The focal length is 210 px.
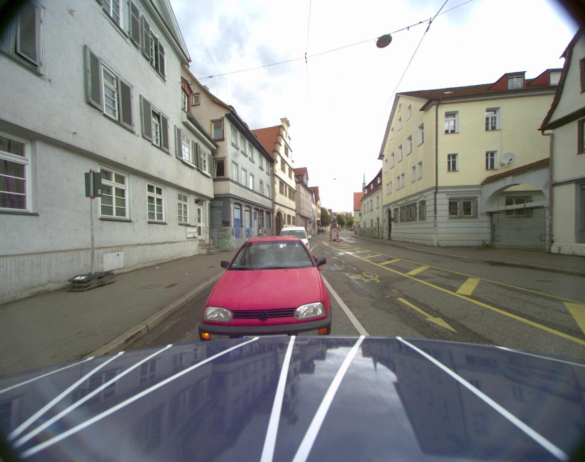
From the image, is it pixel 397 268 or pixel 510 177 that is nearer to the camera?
pixel 397 268

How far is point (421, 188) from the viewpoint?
17.2m

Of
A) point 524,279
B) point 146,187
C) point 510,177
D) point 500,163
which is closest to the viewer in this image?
point 524,279

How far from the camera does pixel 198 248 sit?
11.9 metres

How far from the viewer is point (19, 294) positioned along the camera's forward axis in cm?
423

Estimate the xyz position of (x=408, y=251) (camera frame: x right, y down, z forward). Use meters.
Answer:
(8.29, 1.33, 14.81)

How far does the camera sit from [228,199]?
46.4ft

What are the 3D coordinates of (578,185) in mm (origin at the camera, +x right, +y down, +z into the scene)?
(13164, -2220, 9481)

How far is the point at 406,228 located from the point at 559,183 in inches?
414

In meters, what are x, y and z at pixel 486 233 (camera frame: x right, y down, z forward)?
(13.95, 0.01, 14.86)

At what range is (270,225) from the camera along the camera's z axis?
924 inches

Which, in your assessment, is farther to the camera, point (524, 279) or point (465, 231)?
point (465, 231)

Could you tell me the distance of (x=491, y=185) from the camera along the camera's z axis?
565 inches

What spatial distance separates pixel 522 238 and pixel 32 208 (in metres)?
24.5

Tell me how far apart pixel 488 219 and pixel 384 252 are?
8.18 m

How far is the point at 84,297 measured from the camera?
4.88 m

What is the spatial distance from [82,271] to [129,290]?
1.37 m

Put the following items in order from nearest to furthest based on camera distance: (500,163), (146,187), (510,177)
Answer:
(146,187)
(510,177)
(500,163)

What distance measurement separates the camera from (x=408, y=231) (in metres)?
19.9

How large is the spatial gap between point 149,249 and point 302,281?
7.57 meters

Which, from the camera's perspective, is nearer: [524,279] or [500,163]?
[524,279]

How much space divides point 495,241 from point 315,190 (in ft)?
139

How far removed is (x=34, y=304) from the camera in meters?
4.46
